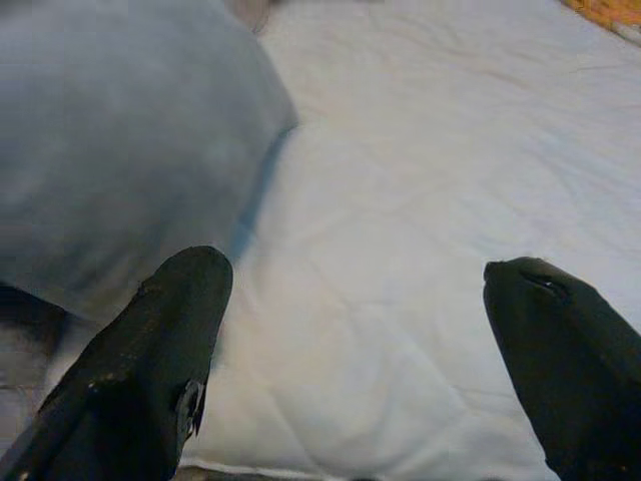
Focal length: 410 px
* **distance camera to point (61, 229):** 26 cm.
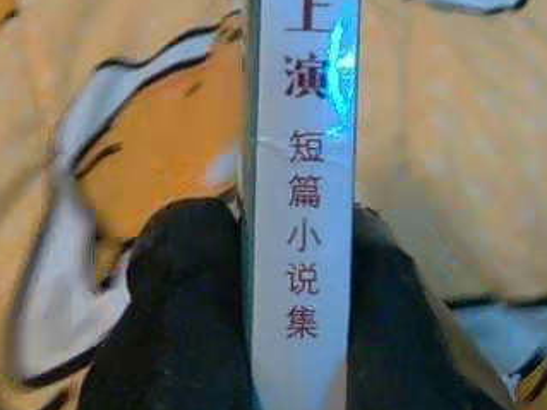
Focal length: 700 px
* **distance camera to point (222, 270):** 8 cm.
